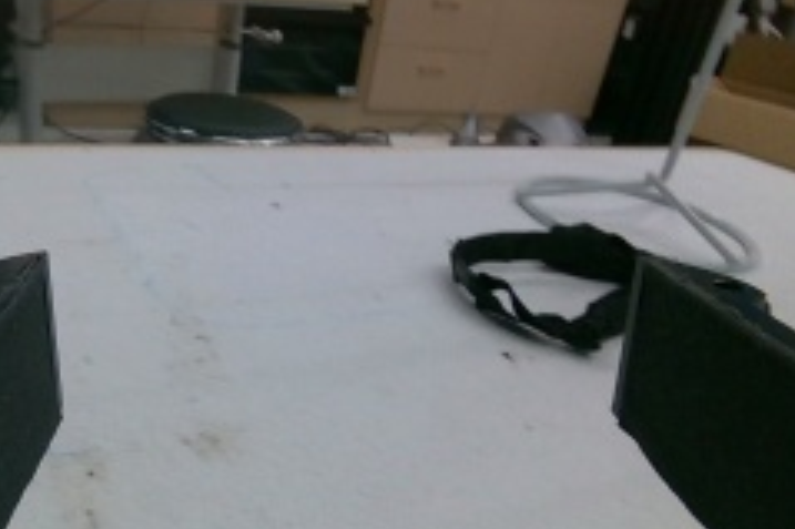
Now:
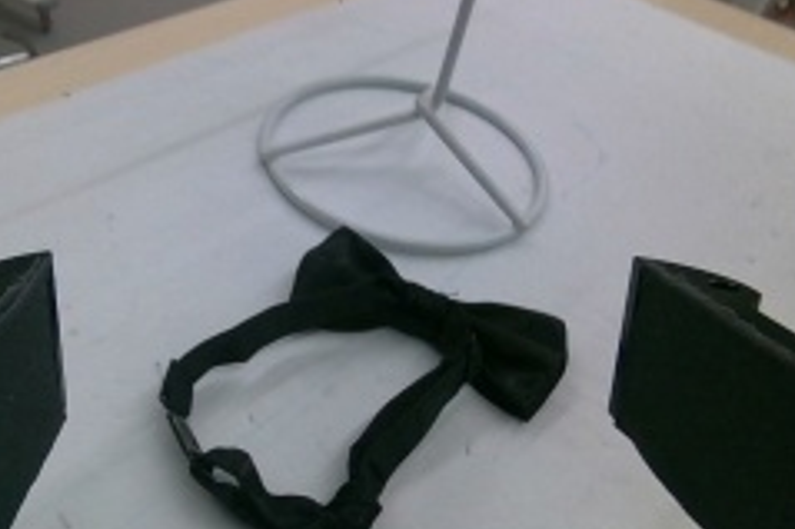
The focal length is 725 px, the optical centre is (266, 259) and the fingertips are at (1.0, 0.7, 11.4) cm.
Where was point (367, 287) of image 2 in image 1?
[604, 244]
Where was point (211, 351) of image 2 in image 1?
[484, 245]
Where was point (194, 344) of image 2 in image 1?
[475, 236]
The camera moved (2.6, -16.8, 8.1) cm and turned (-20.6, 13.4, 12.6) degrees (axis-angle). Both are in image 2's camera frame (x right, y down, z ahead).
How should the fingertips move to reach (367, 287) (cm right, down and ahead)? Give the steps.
In image 1: (604, 244)
Lens distortion: small
Corrected for the turn = (604, 244) rotated by (20.6, -13.4, -12.6) degrees = (395, -76)
Shift in y = -76 − 287 = -363 px
Pixels from centre = -76 − 259 = -335 px
Depth = (focal length × move down − pixels from centre × move ahead) / shift = (725 × (-16.8) − (-335) × 8.1) / (-363) = (-12180 − (-2713.5)) / (-363) = -9466.5 / (-363) = 26.1 cm
Right of the camera = (x − centre x) × depth / focal length = (367 − 266) × 26.1 / 725 = 3.6 cm
Down from the camera = (y − centre y) × depth / focal length = (287 − 259) × 26.1 / 725 = 1.0 cm
From the fingertips = (right, down, depth) − fingertips = (3.6, 1.0, 26.1) − (1.0, 0.7, 11.4) = (2.6, 0.3, 14.7) cm
Between the fingers? no
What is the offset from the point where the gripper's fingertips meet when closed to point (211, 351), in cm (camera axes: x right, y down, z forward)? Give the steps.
In image 1: (484, 245)
Lens distortion: small
Corrected for the turn = (484, 245) rotated by (20.6, -13.4, -12.6) degrees = (280, -54)
Shift in y = -54 − 351 = -405 px
Pixels from centre = -54 − 259 = -313 px
Depth = (focal length × move down − pixels from centre × move ahead) / shift = (725 × (-16.8) − (-313) × 8.1) / (-405) = (-12180 − (-2535.3)) / (-405) = -9644.7 / (-405) = 23.8 cm
Right of the camera = (x − centre x) × depth / focal length = (211 − 266) × 23.8 / 725 = -1.8 cm
Down from the camera = (y − centre y) × depth / focal length = (351 − 259) × 23.8 / 725 = 3.0 cm
From the fingertips = (right, down, depth) − fingertips = (-1.8, 3.0, 23.8) − (1.0, 0.7, 11.4) = (-2.8, 2.3, 12.4) cm
Between the fingers? no
